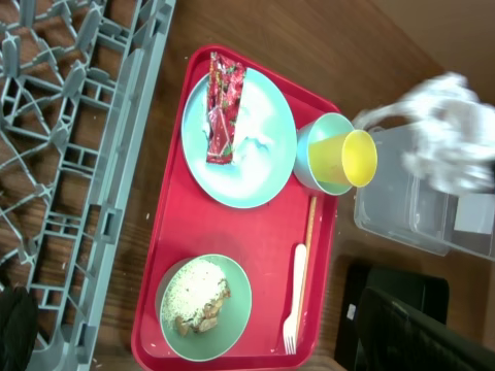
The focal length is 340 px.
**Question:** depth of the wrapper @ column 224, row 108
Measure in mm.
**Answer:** I'd say 414 mm.

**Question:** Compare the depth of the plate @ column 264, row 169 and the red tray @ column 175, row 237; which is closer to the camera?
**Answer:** It's the red tray.

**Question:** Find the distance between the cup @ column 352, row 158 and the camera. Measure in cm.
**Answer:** It's roughly 43.9 cm from the lens.

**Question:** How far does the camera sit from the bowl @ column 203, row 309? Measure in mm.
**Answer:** 413 mm, roughly.

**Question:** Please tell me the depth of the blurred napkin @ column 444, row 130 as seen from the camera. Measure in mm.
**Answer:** The camera is 268 mm from the blurred napkin @ column 444, row 130.

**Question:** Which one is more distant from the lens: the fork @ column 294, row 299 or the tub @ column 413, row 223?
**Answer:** Farther: the tub

